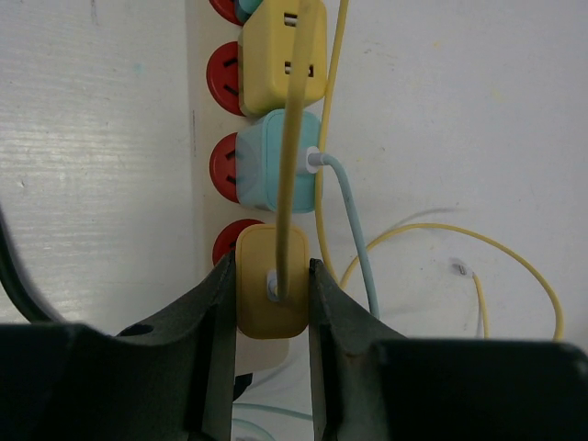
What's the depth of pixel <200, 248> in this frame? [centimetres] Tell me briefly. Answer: It's about 20.8 cm away.
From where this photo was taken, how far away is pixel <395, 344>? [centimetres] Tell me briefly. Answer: Roughly 3.8 cm from the viewpoint.
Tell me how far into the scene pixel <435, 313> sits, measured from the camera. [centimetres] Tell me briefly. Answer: About 28.2 cm.
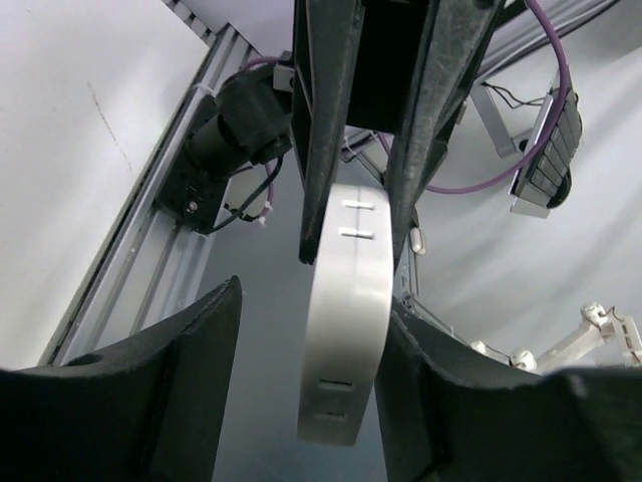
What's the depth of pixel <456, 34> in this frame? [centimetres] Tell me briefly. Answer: It's about 11.5 cm away.
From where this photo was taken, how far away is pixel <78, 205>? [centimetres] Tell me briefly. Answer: Roughly 34.7 cm from the viewpoint.
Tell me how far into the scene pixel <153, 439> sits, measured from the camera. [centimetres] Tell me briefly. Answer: About 7.2 cm.
